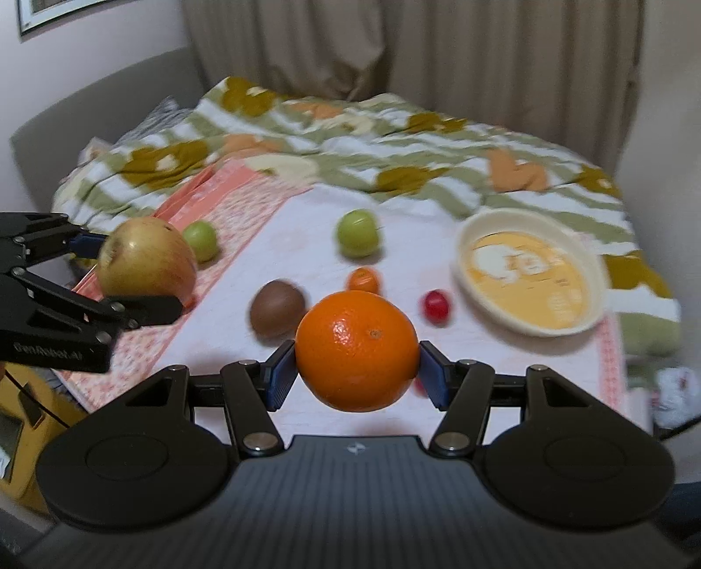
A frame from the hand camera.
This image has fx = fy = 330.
> To centre the big yellow pomegranate located at (147, 258) in the next shot, should the wrist yaw left or right?
left
> To make the big yellow pomegranate located at (147, 258)'s bounding box enclose the orange located at (356, 346) as well, do you extend it on the left or right side?
right
